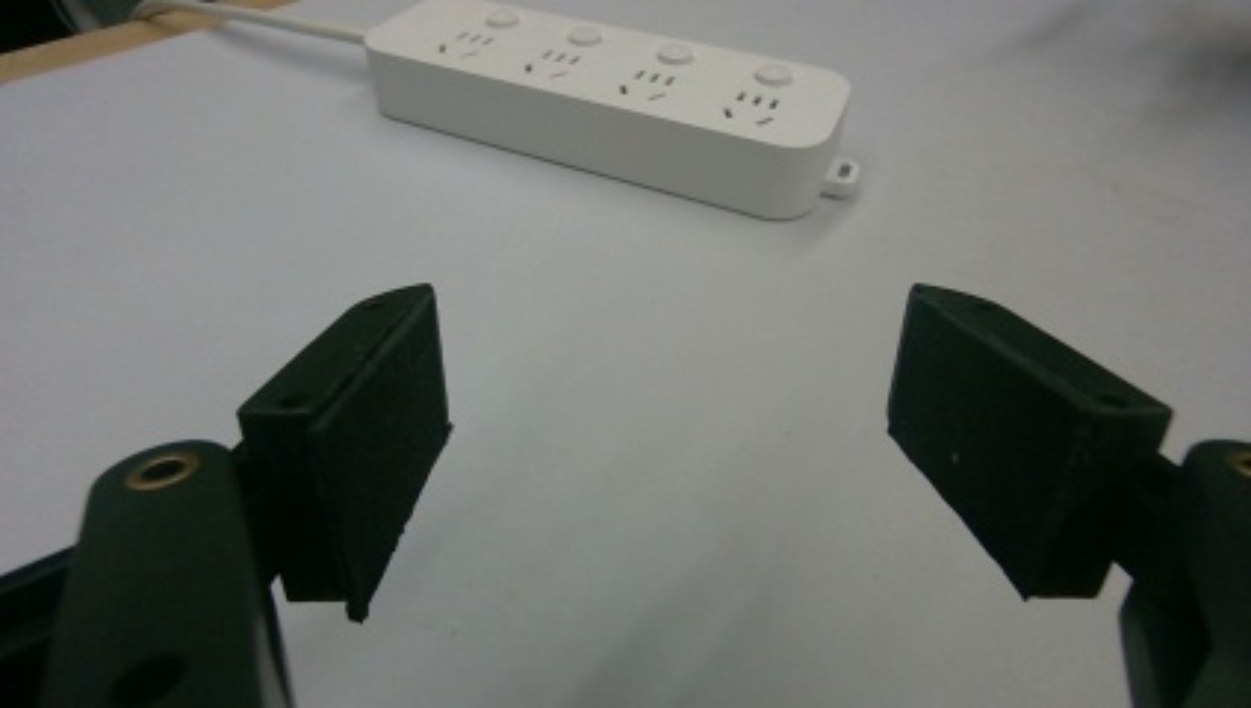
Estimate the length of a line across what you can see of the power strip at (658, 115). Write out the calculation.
Physical span ≈ 19.6 cm
Edges: (371, 58), (834, 151)
Span in pixels = √((834 - 371)² + (151 - 58)²) = 472 px
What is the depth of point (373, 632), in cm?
14.1
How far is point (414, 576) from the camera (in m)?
0.150
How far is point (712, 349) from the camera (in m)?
0.199
